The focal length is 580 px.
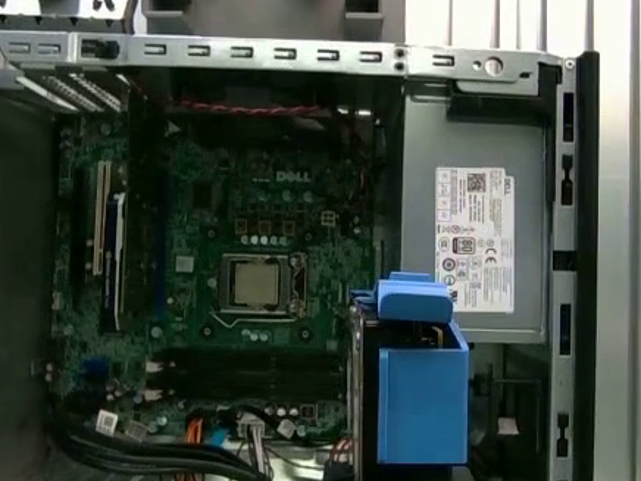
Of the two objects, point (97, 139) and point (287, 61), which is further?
point (97, 139)

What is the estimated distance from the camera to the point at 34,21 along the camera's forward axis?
1.146 ft

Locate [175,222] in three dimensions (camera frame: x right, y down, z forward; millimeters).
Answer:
(-110, -13, 456)

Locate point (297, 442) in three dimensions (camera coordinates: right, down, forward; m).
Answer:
(-0.017, 0.152, 0.435)

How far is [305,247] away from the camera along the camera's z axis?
45.0 cm

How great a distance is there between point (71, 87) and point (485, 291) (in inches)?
11.47

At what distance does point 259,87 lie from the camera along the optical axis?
31.6 cm

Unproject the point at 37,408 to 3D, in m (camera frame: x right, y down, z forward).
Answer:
(-0.209, 0.124, 0.440)

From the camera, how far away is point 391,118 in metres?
0.38

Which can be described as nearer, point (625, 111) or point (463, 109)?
point (463, 109)

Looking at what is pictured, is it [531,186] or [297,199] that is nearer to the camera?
[531,186]

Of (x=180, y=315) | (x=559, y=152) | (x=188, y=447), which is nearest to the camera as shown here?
(x=559, y=152)

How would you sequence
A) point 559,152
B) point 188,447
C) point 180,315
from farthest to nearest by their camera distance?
point 180,315 > point 188,447 > point 559,152

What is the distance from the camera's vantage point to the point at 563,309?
296 mm

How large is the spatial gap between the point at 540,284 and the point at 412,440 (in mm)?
205

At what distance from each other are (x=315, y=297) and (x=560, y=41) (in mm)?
293

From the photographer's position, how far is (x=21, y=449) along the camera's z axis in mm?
419

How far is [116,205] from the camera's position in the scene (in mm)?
389

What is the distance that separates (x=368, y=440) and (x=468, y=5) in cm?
43.6

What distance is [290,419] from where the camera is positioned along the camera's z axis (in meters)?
0.44

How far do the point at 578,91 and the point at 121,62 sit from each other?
0.780 feet

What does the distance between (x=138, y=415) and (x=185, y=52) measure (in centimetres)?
27.5

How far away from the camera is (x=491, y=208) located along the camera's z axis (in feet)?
1.01
